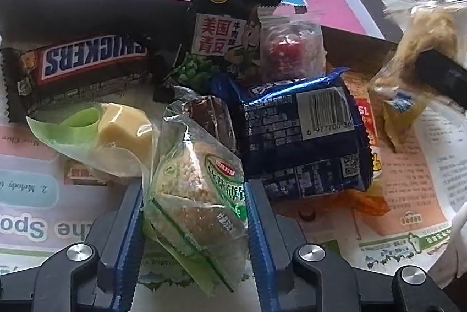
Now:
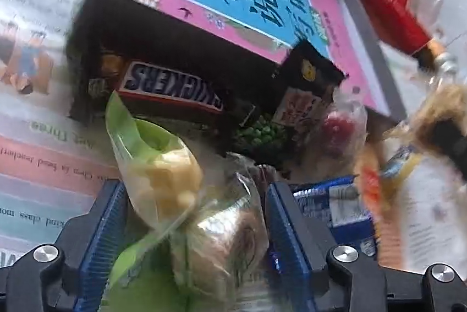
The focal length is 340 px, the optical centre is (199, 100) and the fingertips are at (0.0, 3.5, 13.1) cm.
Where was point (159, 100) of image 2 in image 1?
[79, 71]
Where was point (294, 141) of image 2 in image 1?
[231, 73]
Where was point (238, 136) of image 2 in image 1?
[166, 77]
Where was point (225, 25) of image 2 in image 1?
out of view
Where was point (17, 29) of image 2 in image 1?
out of view
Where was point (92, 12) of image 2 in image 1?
[2, 5]
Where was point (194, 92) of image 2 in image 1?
[111, 50]
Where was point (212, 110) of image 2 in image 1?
[134, 58]
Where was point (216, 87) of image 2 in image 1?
[135, 37]
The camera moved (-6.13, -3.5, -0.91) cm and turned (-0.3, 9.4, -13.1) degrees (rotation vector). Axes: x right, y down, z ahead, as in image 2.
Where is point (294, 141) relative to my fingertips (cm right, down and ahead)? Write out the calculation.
Match in image 1: (231, 73)
Lens distortion: small
Corrected for the turn = (231, 73) rotated by (0.3, -9.4, 13.1) degrees = (181, 73)
Parallax in x = 181 − 294 = -113 px
Pixels from centre = 181 − 199 = -18 px
Depth = (focal length × move right − pixels from centre × move ahead) / parallax = (340 × (-6.13) − (-18) × (-0.91)) / (-113) = (-2084.2 − 16.38) / (-113) = -2100.58 / (-113) = 18.6 cm
Right of the camera ≈ 5.3 cm
Down from the camera ≈ 2.4 cm
From the fingertips = (right, down, depth) − fingertips = (5.3, 2.4, 18.6) − (0.0, 3.5, 13.1) = (5.3, -1.1, 5.5) cm
Is that point where the fingertips would close? no
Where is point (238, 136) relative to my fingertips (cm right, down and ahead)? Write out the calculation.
Match in image 1: (166, 77)
Lens distortion: small
Corrected for the turn = (166, 77) rotated by (0.3, -9.4, 13.1) degrees = (115, 61)
Parallax in x = 115 − 238 = -123 px
Pixels from centre = 115 − 199 = -84 px
Depth = (focal length × move right − pixels from centre × move ahead) / parallax = (340 × (-6.13) − (-84) × (-0.91)) / (-123) = (-2084.2 − 76.44) / (-123) = -2160.64 / (-123) = 17.6 cm
Right of the camera = (x − centre x) × depth / focal length = (238 − 199) × 17.6 / 340 = 2.0 cm
Down from the camera = (y − centre y) × depth / focal length = (136 − 100) × 17.6 / 340 = 1.9 cm
From the fingertips = (right, down, depth) − fingertips = (2.0, 1.9, 17.6) − (0.0, 3.5, 13.1) = (2.0, -1.6, 4.5) cm
Is that point where the fingertips would close? no
